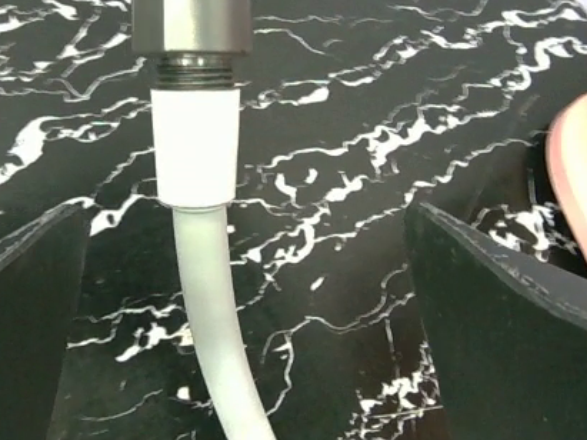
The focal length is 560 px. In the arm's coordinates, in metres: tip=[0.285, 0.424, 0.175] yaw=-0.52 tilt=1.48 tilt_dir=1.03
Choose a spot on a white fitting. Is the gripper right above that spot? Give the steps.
White fitting: pixel (194, 123)
Where the gripper would land: (158, 356)
Offset right in the image ≈ -0.017 m (as if seen from straight overhead; perspective puts the point's pixel right of the landing spot)
Offset up in the image ≈ 0.010 m
Image right, in the arm's axes = (cos(yaw), sin(yaw)) = (cos(-0.52), sin(-0.52)) = (0.868, -0.497)
Image up, in the arm's axes = (-sin(yaw), cos(yaw)) = (0.497, 0.868)
Move = offset right * image right + offset up * image up = -0.017 * (0.868, -0.497) + 0.010 * (0.497, 0.868) = (-0.010, 0.017) m
Target = tip + move = (0.285, 0.424) + (-0.010, 0.017) = (0.275, 0.441) m
Distance to move = sqrt((-0.010)^2 + 0.017^2) = 0.01972 m
Lined up (within 0.02 m)? 0.01972 < 0.02, so yes
